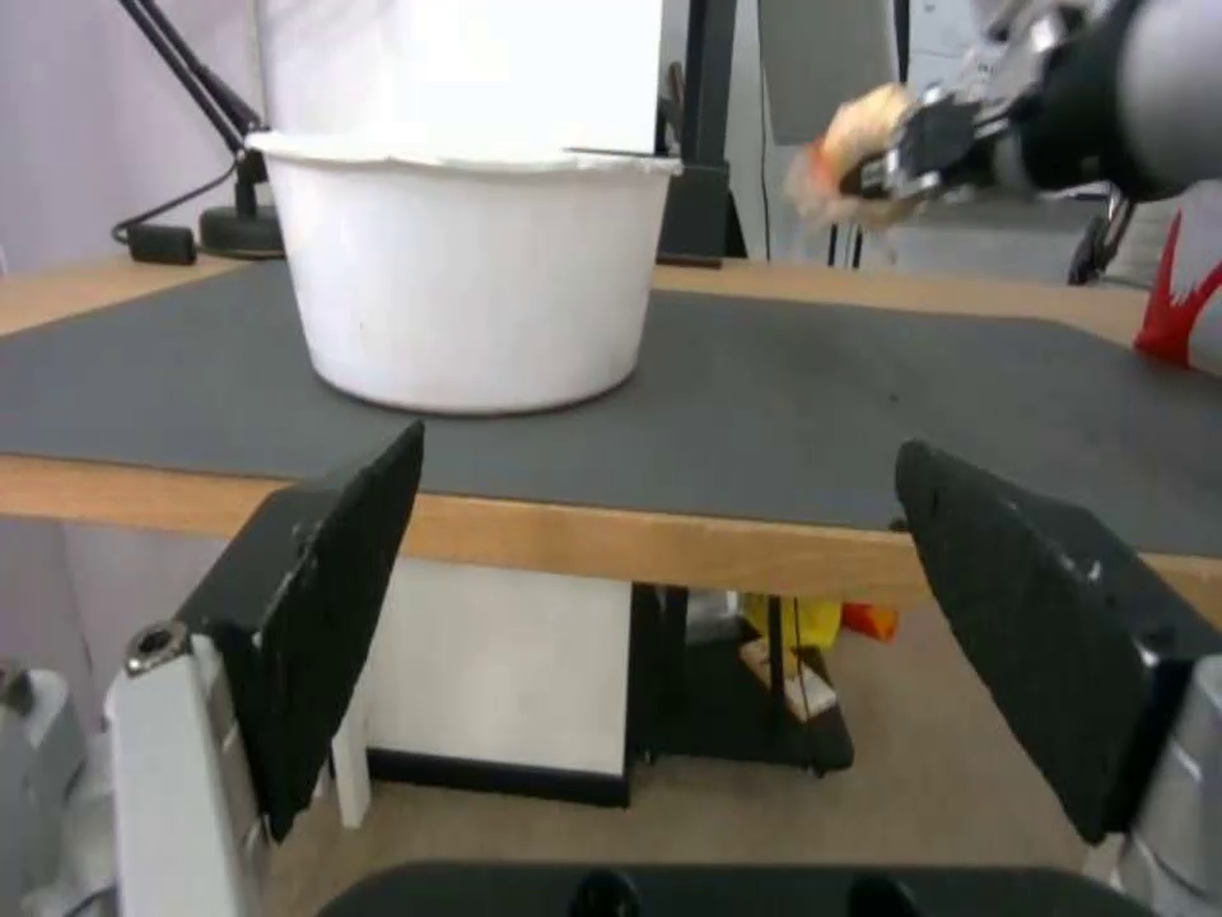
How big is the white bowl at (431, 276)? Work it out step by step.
Physical size ≈ 18.8 cm
Edge pixels: (289, 266), (648, 292)
Size in pixels = √((648 − 289)² + (292 − 266)²) = 360 px
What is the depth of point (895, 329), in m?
0.545
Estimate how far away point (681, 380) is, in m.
0.393
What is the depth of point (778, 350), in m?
0.462
